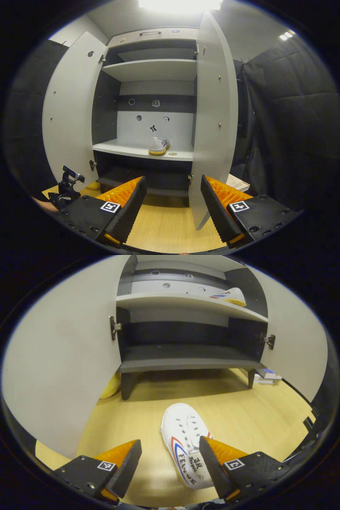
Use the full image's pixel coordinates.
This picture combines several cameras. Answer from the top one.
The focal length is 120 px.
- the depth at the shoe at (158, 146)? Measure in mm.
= 426
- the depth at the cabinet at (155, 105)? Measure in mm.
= 683
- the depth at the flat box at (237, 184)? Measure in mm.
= 525
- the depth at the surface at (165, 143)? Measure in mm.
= 496
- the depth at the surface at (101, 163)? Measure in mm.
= 496
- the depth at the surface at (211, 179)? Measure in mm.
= 124
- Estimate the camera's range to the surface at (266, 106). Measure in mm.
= 684
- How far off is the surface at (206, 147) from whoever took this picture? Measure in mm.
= 259
